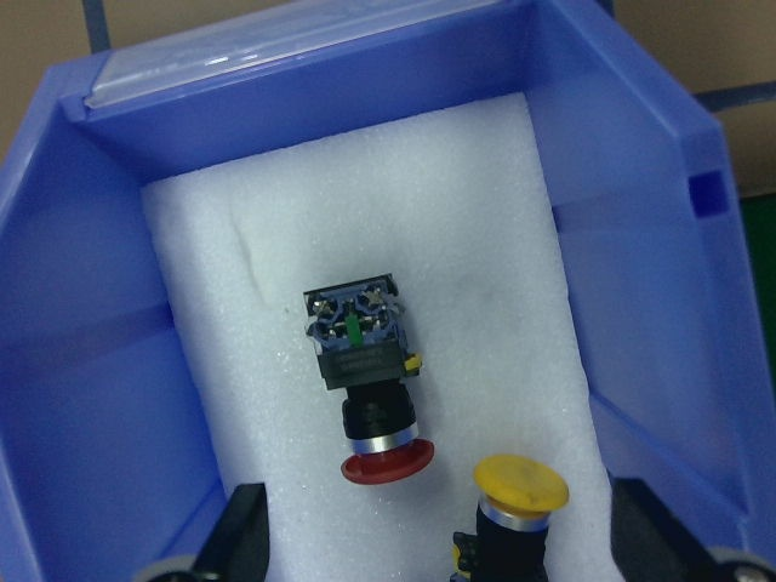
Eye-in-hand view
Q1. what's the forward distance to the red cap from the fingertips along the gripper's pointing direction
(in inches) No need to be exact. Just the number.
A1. 2

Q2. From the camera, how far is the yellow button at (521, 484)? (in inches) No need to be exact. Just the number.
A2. 9

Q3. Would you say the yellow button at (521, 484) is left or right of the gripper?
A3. right

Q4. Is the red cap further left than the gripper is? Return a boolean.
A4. true

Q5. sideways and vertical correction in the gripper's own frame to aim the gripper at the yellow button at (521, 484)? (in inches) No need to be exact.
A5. right 2 / down 1

